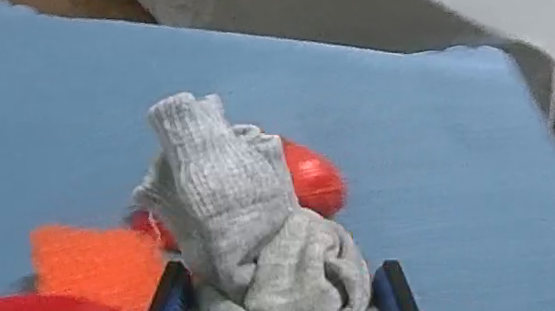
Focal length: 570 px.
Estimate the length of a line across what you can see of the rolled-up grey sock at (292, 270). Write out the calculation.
Real span ≈ 3.4 cm
Opposite edges: (193, 299), (360, 251)
Span in pixels = sqrt((360 - 193)^2 + (299 - 251)^2) = 174 px
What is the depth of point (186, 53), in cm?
45.7
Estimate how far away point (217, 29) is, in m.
1.39
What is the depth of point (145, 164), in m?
0.34
